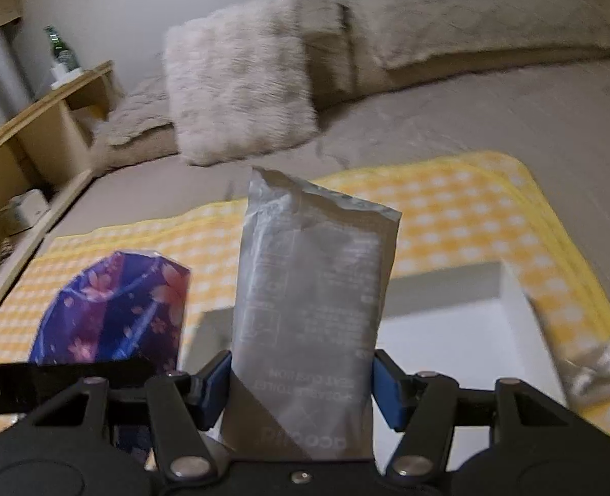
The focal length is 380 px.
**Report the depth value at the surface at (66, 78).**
~96.1 cm

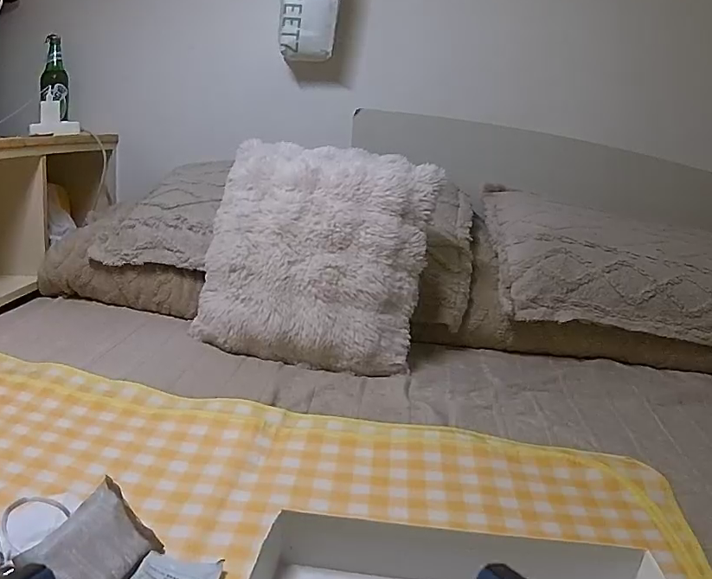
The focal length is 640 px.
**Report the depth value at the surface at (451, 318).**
~110.1 cm

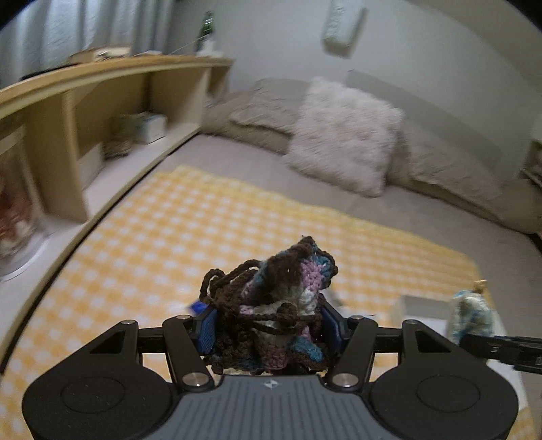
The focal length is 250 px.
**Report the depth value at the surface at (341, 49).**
~88.8 cm

